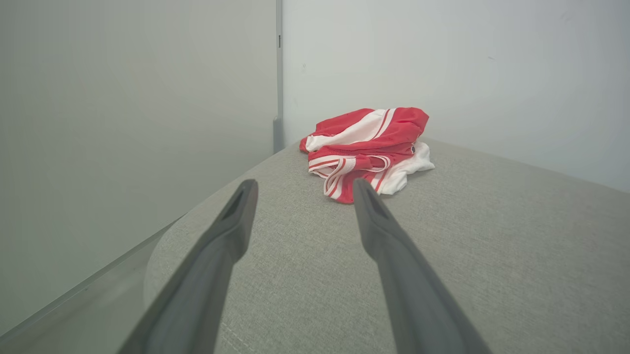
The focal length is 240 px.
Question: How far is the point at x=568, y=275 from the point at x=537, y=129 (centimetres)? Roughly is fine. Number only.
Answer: 46

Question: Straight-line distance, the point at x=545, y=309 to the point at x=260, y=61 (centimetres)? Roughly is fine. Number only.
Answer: 84

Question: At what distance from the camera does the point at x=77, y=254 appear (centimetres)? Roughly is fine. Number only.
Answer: 51

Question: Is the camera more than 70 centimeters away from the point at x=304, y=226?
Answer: Nope.

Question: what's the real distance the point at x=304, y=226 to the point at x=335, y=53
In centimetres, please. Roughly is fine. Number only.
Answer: 63

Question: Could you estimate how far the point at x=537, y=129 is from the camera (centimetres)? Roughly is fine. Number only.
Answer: 54

